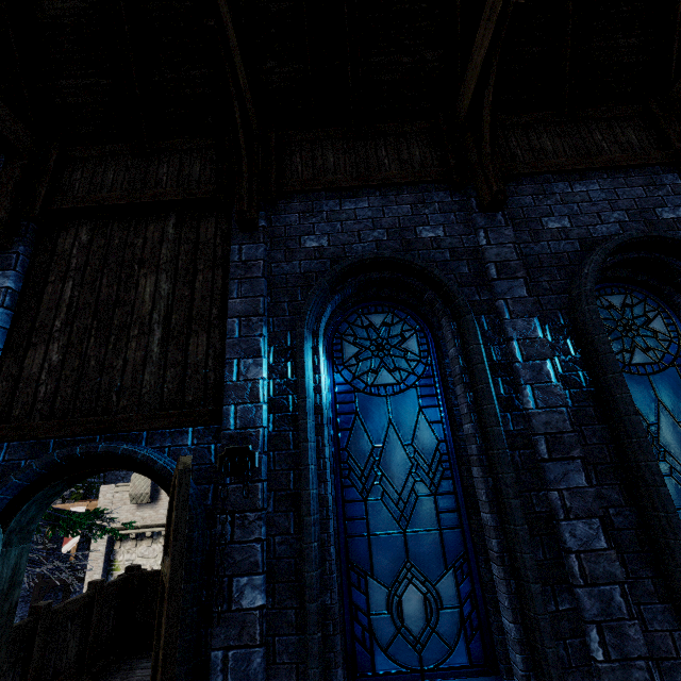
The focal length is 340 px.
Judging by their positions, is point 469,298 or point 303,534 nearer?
point 303,534

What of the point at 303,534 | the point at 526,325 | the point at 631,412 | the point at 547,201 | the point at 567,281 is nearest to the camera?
the point at 303,534

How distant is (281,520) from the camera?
10.1ft

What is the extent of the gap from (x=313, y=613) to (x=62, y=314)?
4.11m

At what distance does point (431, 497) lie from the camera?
3490 mm

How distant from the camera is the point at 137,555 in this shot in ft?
70.7

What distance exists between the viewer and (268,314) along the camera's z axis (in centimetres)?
385

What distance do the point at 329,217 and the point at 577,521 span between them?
4073 mm

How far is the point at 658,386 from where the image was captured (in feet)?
12.6

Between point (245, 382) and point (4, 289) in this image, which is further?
point (4, 289)

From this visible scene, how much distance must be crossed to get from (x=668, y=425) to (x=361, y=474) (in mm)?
3385

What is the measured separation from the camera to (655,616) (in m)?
2.77

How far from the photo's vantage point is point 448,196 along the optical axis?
4.41 metres

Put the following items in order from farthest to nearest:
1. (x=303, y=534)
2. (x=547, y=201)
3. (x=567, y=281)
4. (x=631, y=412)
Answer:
(x=547, y=201), (x=567, y=281), (x=631, y=412), (x=303, y=534)

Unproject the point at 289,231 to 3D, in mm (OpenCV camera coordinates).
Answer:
(-633, -1365, 4262)

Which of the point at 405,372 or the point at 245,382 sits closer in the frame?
the point at 245,382

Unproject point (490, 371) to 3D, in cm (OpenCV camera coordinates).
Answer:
(156, 33, 355)

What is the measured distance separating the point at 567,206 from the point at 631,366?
2083 millimetres

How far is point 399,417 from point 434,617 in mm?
1824

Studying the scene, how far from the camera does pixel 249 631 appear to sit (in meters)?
2.74

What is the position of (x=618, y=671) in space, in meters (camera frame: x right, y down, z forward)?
(2.12, 2.53, 2.60)

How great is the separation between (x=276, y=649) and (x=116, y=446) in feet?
7.52

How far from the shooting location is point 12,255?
4.14m
